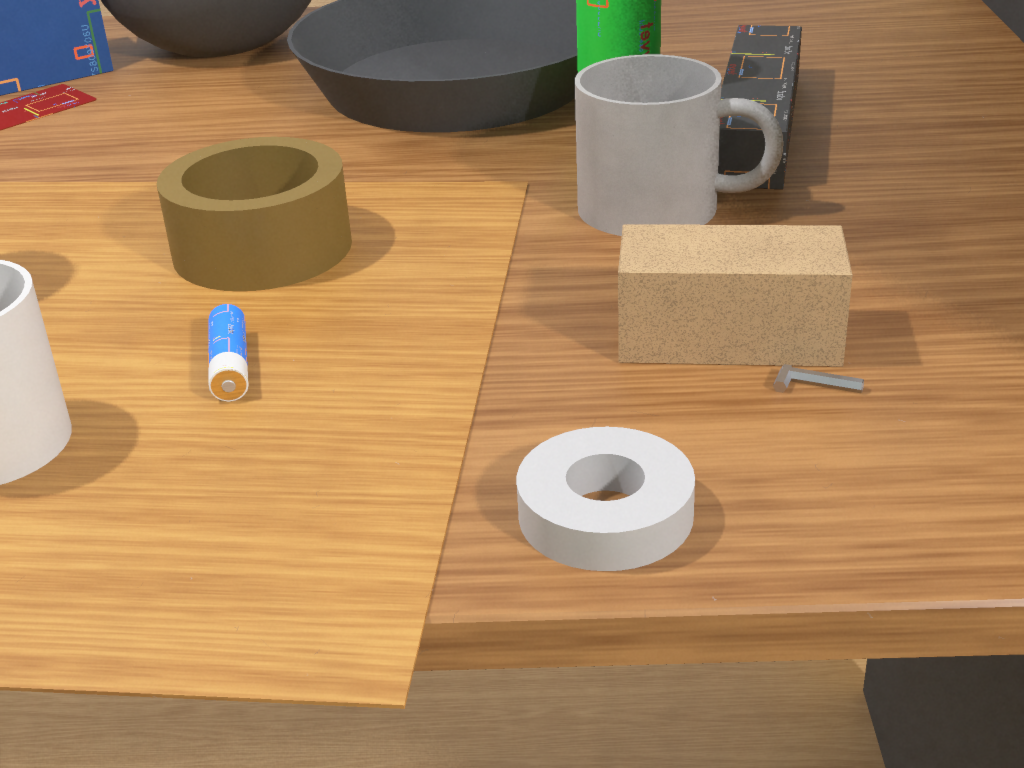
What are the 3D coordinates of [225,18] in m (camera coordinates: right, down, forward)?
(-0.219, -0.279, 1.015)

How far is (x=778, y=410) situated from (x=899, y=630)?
0.444 feet

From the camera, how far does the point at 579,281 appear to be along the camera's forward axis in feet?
2.359

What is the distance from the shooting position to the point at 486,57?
102.8 centimetres

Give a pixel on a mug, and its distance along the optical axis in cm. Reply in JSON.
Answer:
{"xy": [658, 142], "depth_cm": 72.9}

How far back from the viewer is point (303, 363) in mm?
657

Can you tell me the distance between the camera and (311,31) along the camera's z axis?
99.9 centimetres

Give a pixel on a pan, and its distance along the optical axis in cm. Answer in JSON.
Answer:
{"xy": [441, 53], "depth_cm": 104.1}

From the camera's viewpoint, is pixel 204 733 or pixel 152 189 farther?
pixel 204 733

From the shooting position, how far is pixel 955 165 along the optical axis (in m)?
0.824

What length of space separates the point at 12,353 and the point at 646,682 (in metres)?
1.231

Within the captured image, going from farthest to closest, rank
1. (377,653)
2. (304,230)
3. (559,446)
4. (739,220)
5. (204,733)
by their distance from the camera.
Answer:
1. (204,733)
2. (739,220)
3. (304,230)
4. (559,446)
5. (377,653)

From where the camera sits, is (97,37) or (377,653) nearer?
(377,653)

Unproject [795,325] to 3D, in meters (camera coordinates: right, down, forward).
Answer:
(0.133, -0.027, 0.623)

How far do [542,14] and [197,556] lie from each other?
644 mm

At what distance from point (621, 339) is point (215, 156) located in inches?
11.06

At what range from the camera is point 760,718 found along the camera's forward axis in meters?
1.608

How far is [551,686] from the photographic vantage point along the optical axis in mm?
1669

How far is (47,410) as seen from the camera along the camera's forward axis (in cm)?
58.8
